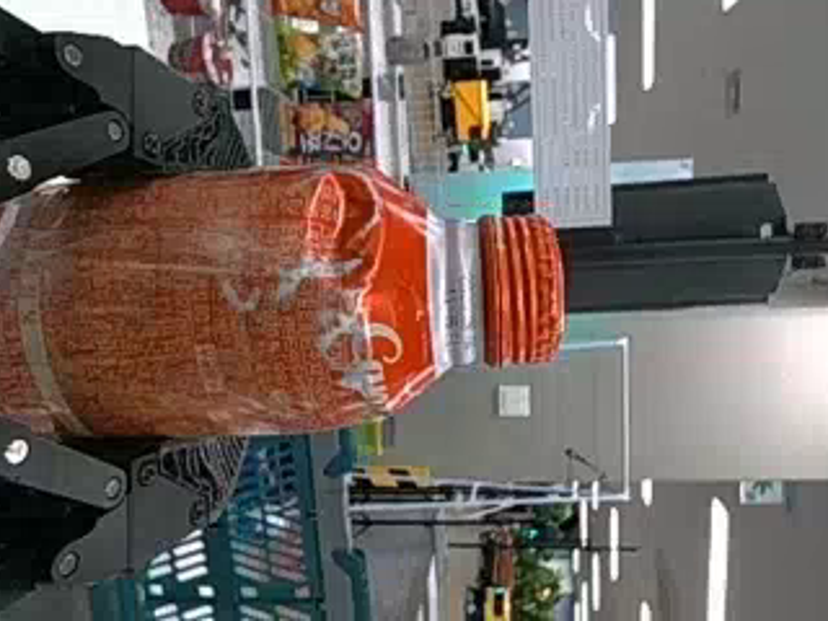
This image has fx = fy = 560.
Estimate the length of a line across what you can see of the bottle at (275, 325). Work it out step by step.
True span ≈ 6.4 cm
Edge pixels: (271, 169), (279, 432)
Span in pixels = √((279 - 271)² + (432 - 169)²) = 263 px
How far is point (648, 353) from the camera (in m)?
2.182
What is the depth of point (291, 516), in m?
0.525
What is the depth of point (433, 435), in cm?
233.0
